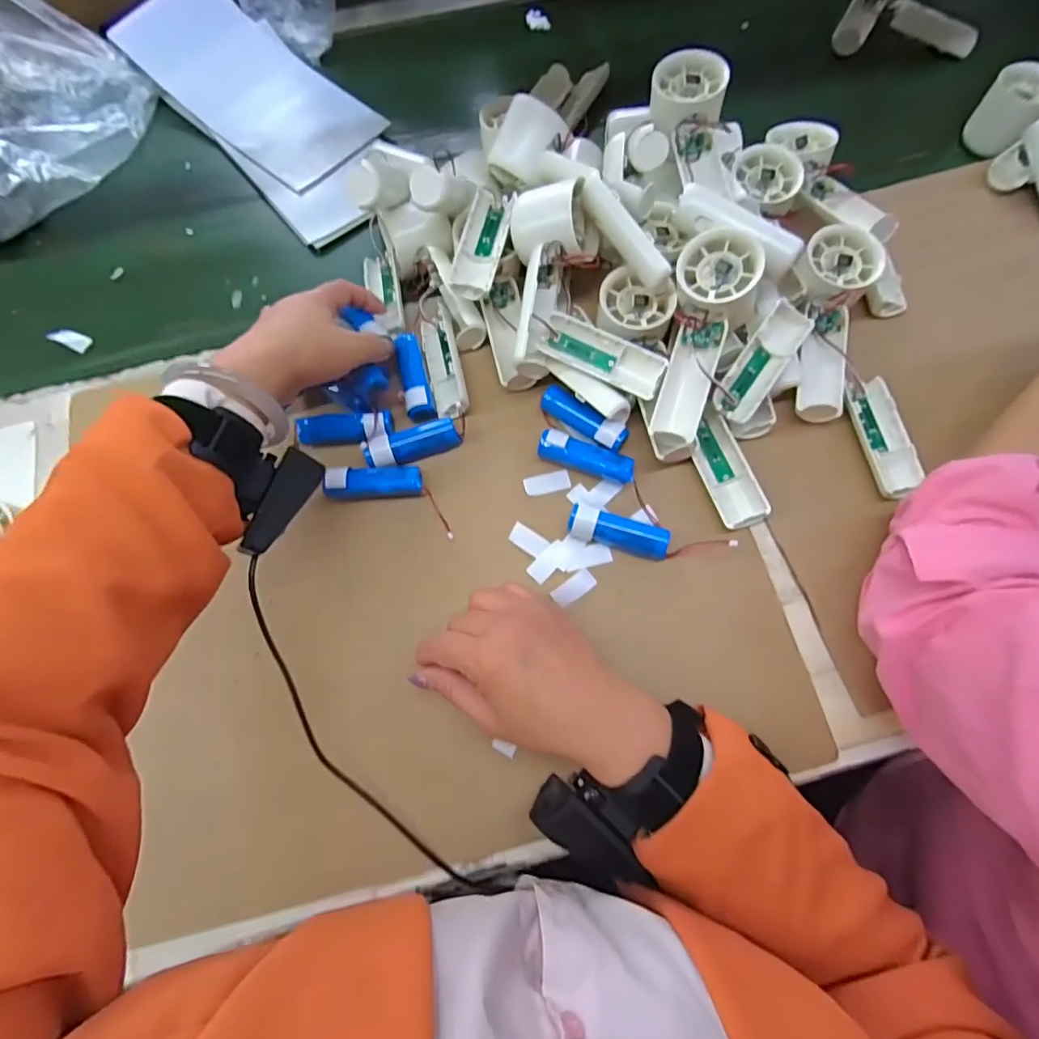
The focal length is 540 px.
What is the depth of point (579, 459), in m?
0.401
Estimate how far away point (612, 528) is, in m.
0.380
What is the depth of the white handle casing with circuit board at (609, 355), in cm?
41.0
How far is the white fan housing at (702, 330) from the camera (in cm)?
39.3
